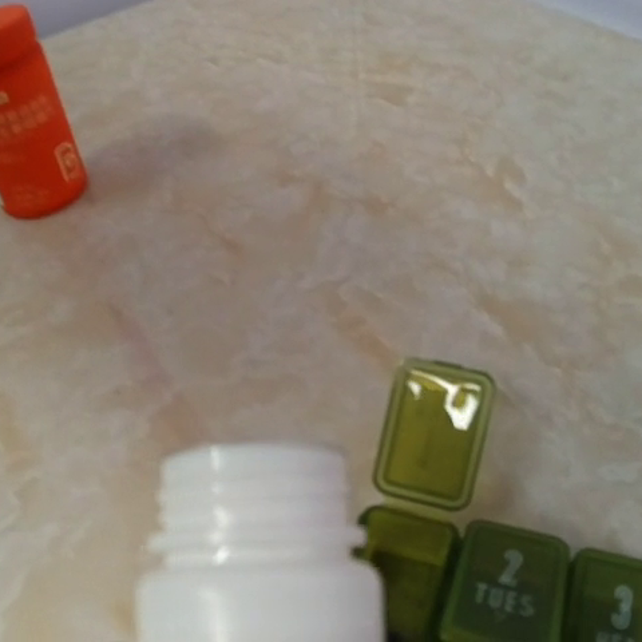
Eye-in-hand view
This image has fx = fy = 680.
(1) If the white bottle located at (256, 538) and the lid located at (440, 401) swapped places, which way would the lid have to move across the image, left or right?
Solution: Left
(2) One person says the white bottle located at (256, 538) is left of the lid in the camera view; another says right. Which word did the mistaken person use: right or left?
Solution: Right
